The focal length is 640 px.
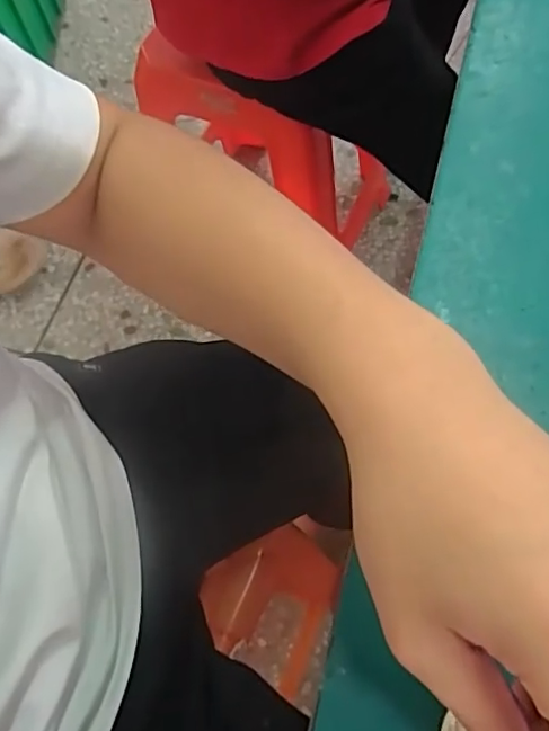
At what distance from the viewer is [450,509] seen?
16.5 centimetres

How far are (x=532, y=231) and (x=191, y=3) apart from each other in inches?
21.20

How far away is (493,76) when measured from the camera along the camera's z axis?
426 mm

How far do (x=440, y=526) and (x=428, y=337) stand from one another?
62 mm

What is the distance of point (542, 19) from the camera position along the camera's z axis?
450mm

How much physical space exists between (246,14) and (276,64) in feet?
0.249

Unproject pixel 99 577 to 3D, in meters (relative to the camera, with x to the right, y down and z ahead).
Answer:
(-0.105, 0.128, 0.398)

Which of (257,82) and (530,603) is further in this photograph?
(257,82)

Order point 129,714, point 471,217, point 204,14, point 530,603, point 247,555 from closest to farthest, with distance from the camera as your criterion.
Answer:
point 530,603 < point 471,217 < point 129,714 < point 247,555 < point 204,14

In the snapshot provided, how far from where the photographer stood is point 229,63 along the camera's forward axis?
765 mm

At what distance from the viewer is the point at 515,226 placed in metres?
0.365

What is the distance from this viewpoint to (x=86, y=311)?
1.312 m

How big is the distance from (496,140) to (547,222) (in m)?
0.075

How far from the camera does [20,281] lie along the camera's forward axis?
4.200 feet

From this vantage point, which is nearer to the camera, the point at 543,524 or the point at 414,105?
the point at 543,524

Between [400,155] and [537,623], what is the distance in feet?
2.543

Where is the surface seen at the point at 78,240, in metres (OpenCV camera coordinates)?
(-0.099, -0.063, 0.322)

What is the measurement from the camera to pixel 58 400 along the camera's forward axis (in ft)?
1.437

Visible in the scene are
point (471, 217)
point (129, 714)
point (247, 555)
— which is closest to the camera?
point (471, 217)

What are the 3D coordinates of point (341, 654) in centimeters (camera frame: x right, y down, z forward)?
(2.9, 12.3, 27.7)

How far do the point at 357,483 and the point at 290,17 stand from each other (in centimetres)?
65.2

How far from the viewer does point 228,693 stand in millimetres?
462

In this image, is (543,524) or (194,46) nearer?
(543,524)
